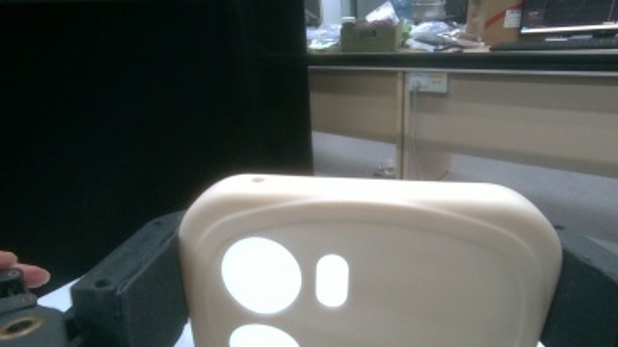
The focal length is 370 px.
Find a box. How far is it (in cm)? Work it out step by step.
Position in the image: (481, 21)
Opposite edges: (468, 22), (518, 22)
Span in pixels = 518 - 468 = 50 px
Real span ≈ 20.8 cm
Distance from the camera = focal length · real span / span in pixels = 370 · 20.8 / 50 = 153.9 cm
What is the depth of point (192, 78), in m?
1.277
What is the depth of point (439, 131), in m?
1.646
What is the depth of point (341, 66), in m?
1.224
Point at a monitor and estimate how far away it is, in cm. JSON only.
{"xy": [552, 17], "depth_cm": 151.6}
